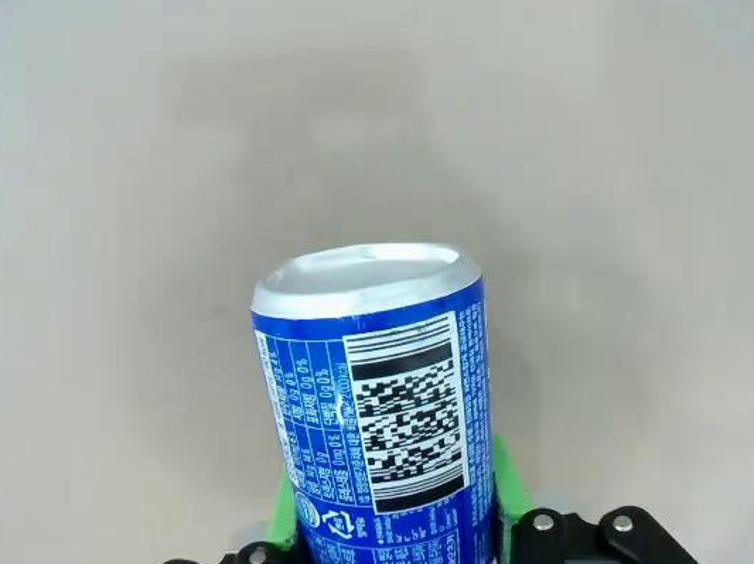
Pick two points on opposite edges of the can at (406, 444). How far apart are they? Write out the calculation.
True size ≈ 4.6 cm
Edges: (283, 453), (491, 438)
Size in the image = √((491 - 283)² + (453 - 438)²) = 209 px
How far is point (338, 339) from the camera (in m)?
0.10
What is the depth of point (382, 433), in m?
0.10
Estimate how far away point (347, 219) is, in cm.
16.3
